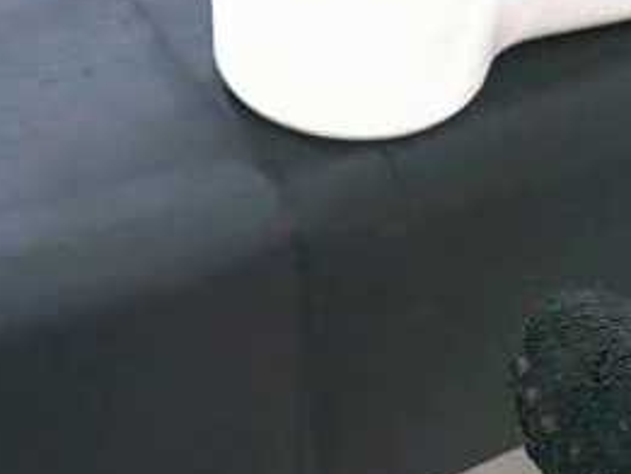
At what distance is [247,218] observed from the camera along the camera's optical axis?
21.3 centimetres

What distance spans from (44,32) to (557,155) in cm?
12.7

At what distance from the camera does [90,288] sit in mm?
197

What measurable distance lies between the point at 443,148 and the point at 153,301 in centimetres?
7.1

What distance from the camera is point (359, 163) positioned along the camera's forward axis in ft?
0.723

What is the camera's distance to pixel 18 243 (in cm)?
19.3

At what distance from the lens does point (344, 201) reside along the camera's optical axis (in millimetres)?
218

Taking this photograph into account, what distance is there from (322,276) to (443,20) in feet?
0.193

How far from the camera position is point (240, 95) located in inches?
9.09

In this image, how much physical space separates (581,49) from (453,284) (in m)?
0.062

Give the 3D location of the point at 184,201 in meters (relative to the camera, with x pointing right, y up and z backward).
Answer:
(-0.028, 0.007, -0.211)

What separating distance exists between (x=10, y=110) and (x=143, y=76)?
0.107 ft

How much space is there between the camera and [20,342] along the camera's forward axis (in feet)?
0.630

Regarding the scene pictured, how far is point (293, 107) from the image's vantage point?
0.222 m

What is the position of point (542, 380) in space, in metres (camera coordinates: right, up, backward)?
(0.022, -0.014, -0.098)

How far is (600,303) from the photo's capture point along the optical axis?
9.5cm

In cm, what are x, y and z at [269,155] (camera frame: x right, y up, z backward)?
(-1.0, 1.7, -22.1)
